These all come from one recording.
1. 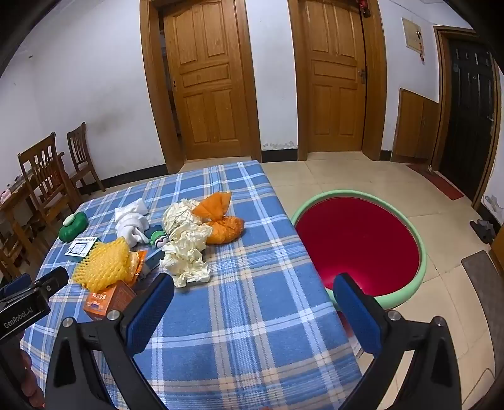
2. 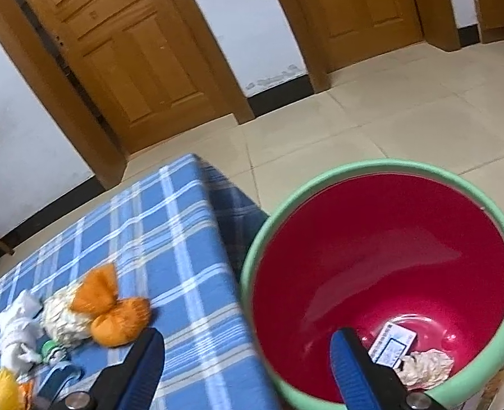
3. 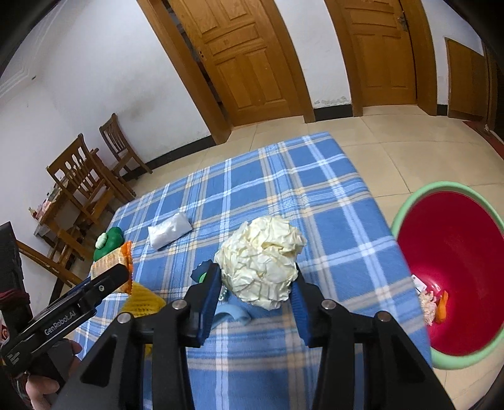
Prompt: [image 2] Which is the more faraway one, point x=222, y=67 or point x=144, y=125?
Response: Point x=144, y=125.

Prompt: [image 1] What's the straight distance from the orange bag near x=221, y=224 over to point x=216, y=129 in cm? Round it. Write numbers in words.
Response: One hundred ninety-one centimetres.

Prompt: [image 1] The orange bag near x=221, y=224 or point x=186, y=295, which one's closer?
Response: Point x=186, y=295.

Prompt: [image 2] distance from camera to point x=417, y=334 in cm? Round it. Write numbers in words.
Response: Forty centimetres.

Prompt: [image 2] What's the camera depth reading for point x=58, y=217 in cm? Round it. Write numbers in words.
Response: Two hundred six centimetres.

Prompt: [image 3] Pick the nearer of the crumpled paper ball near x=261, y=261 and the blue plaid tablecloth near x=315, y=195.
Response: The crumpled paper ball.

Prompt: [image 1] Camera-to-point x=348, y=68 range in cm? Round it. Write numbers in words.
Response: One hundred thirty-seven centimetres.

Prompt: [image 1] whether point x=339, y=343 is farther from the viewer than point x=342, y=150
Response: No.

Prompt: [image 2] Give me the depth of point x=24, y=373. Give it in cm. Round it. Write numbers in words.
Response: Twenty-seven centimetres.

